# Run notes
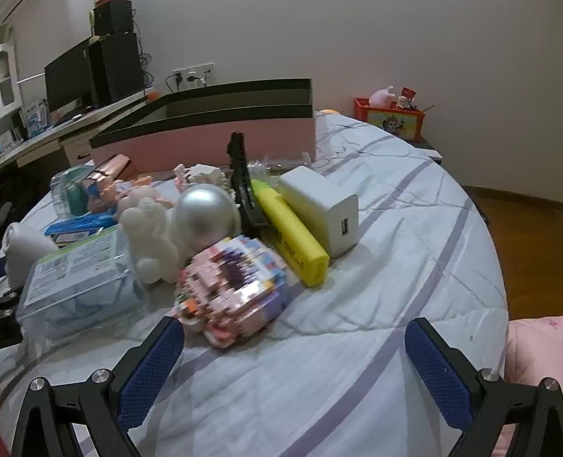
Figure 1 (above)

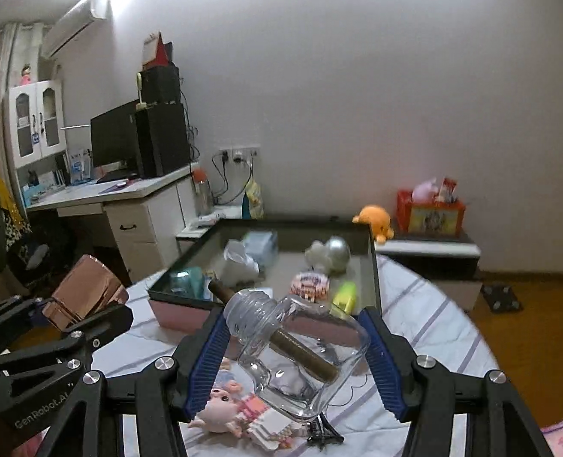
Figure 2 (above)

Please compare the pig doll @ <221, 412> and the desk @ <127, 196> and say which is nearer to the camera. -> The pig doll, it seems.
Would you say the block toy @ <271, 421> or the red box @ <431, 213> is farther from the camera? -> The red box is further away.
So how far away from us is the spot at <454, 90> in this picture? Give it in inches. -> About 39.1 in from the camera.
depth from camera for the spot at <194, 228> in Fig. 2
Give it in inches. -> It's roughly 50.7 in from the lens.
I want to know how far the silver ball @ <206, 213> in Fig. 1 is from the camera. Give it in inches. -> About 5.6 in from the camera.
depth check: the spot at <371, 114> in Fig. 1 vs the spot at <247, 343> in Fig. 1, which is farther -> That would be the spot at <371, 114> in Fig. 1.
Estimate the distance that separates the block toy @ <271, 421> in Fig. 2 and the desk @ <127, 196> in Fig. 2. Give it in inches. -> approx 44.2 in
